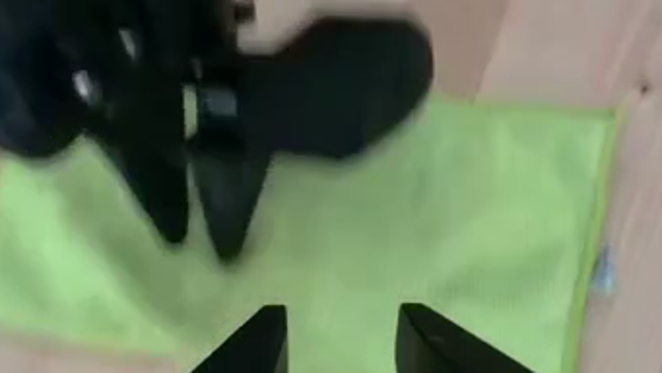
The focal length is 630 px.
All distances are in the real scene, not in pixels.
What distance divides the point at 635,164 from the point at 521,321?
0.262 feet

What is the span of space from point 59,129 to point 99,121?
1.3cm

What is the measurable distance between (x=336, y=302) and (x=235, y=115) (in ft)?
0.320

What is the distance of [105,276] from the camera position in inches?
11.43

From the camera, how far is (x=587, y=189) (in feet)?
0.860

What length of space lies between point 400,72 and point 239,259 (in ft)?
0.411

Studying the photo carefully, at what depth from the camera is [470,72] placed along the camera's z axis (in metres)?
0.296

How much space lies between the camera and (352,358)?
0.251 meters

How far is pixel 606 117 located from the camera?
0.274 meters

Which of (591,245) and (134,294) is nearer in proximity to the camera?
(591,245)

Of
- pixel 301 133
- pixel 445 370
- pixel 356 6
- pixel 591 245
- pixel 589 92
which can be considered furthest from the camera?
pixel 356 6

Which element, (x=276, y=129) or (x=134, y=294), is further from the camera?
(x=134, y=294)

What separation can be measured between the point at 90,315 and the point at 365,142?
0.568ft

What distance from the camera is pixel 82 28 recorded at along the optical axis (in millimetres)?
173

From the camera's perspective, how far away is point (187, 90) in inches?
8.48

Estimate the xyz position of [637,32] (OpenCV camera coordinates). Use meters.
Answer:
(0.132, -0.066, 0.288)

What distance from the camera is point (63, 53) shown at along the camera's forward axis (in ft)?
0.562

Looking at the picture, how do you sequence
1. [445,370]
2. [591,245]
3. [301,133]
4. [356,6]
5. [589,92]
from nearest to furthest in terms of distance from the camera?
[445,370] → [301,133] → [591,245] → [589,92] → [356,6]

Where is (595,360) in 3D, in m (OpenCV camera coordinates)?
(0.096, 0.064, 0.234)

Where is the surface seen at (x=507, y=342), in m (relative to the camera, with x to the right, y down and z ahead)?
(0.067, 0.060, 0.242)

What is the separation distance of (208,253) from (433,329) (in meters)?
0.204

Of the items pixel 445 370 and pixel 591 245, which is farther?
pixel 591 245

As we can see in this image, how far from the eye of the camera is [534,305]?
0.247m
